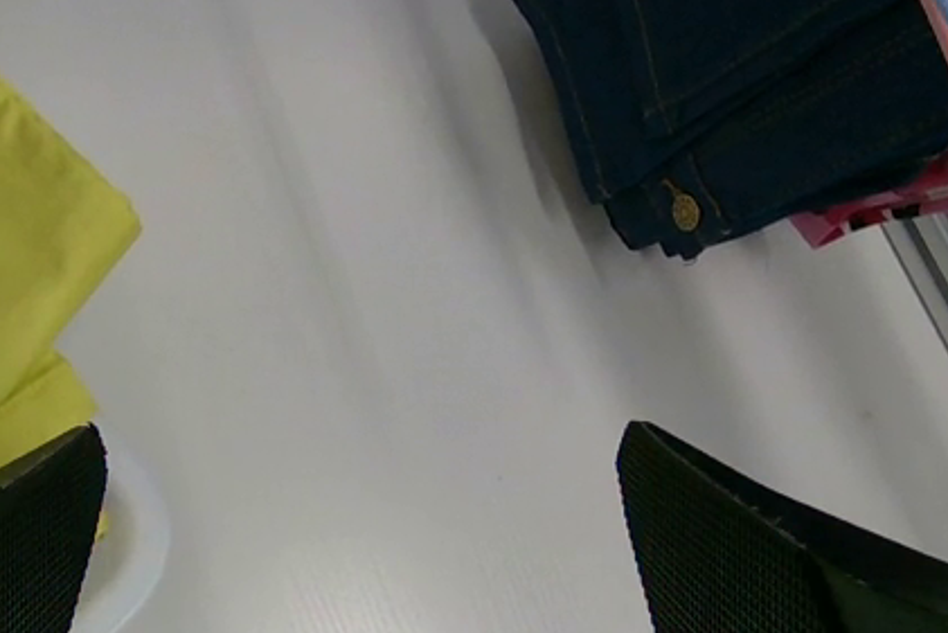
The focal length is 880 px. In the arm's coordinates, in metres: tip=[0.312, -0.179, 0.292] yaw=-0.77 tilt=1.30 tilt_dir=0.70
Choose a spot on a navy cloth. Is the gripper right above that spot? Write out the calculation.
Navy cloth: pixel (723, 14)
Going straight down, the gripper lands at: (140, 610)
Error right in the picture ≈ 0.256 m
Error up in the picture ≈ 0.297 m
Picture right, in the arm's axes = (cos(yaw), sin(yaw)) = (cos(-0.77), sin(-0.77)) = (0.718, -0.696)
Picture up, in the arm's axes = (-sin(yaw), cos(yaw)) = (0.696, 0.718)
Move = error right * picture right + error up * picture up = 0.256 * (0.718, -0.696) + 0.297 * (0.696, 0.718) = (0.391, 0.035) m
Goal = tip + move = (0.312, -0.179) + (0.391, 0.035) = (0.703, -0.144) m
Length of the move = sqrt(0.391^2 + 0.035^2) = 0.393 m
Lined up (within 0.02 m)? 0.393 >= 0.02, so no
